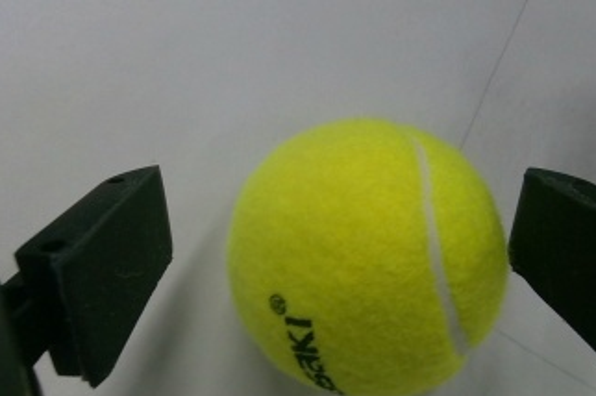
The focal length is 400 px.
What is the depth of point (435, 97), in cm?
17.7
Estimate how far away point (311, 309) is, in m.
0.072
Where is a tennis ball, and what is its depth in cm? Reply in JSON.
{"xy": [367, 263], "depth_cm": 6.9}
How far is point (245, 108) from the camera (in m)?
0.152
